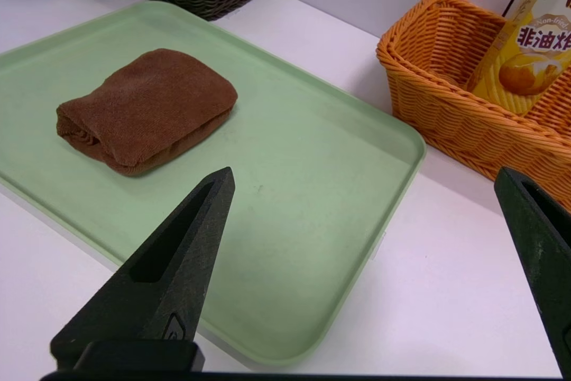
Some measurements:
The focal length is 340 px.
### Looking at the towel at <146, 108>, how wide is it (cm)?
8.4

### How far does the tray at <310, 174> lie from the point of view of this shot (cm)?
31.2

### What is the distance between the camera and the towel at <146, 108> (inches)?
10.0

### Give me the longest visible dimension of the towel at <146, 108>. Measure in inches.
5.0

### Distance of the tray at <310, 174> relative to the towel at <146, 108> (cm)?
14.0

